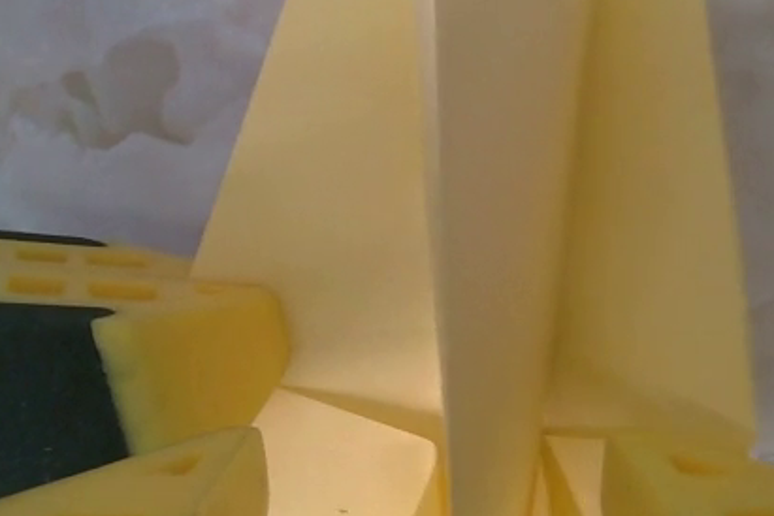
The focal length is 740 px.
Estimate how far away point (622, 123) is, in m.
0.13
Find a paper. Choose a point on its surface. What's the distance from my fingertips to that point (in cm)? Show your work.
Where the fingertips would meet: at (436, 462), depth ≈ 9.3 cm
Paper: at (475, 194), depth ≈ 12.1 cm
Ahead = object depth - fingertip depth = 12.1 - 9.3 = 2.8 cm
Right of the fingertips ≈ 0.6 cm
Down from the fingertips ≈ -3.3 cm
Distance = √(ahead² + right² + down²) = √(2.8² + 0.6² + (-3.3)²) = 4.4 cm
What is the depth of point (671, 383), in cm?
12.2
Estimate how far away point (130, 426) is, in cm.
9.5
